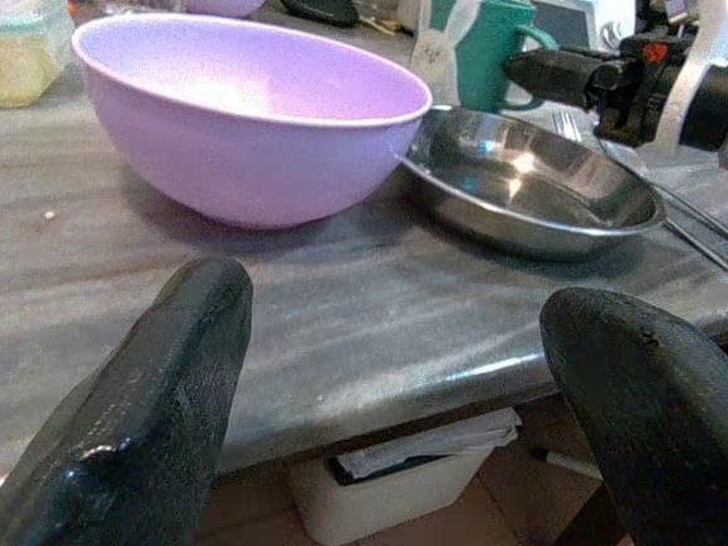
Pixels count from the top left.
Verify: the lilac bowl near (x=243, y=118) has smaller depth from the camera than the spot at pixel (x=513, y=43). yes
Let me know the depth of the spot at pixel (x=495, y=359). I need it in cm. 18.7
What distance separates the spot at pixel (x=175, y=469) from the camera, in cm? 6.4
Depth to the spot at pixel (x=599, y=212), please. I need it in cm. 29.6
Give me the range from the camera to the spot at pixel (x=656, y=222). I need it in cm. 24.4
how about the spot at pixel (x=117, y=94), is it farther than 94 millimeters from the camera yes
